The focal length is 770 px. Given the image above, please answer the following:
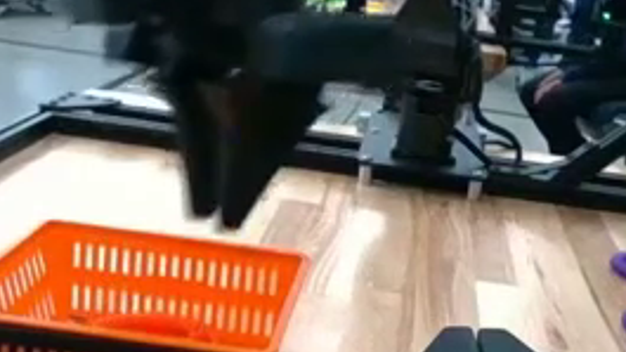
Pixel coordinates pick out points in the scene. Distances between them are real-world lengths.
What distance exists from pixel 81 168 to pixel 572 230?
1.465 ft

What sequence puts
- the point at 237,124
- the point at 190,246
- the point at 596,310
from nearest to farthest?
the point at 237,124
the point at 190,246
the point at 596,310

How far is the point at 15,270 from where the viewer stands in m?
0.43

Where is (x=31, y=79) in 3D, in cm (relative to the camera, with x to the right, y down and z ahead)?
(-117.2, -40.1, 346.3)

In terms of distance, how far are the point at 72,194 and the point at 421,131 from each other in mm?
322

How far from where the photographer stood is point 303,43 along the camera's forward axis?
1.055ft

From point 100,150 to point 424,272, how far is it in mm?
359

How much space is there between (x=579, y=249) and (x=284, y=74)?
0.41m

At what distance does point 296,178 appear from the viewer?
743mm

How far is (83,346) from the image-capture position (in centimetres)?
34.8

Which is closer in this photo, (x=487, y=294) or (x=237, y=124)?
(x=237, y=124)

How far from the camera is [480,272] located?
57.6cm

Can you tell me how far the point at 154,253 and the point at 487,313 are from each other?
224 mm

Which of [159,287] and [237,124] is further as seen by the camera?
[159,287]

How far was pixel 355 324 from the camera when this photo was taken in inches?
19.16

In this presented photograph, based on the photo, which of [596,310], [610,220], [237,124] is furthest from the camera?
[610,220]

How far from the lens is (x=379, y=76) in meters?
0.35

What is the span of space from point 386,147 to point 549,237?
20.0cm

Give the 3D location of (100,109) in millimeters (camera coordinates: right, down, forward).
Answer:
(-216, -66, 834)

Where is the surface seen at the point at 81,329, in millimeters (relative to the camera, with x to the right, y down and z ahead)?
(-101, 68, 349)

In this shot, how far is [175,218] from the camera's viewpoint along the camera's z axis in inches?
24.51

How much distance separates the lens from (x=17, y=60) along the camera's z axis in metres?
3.72
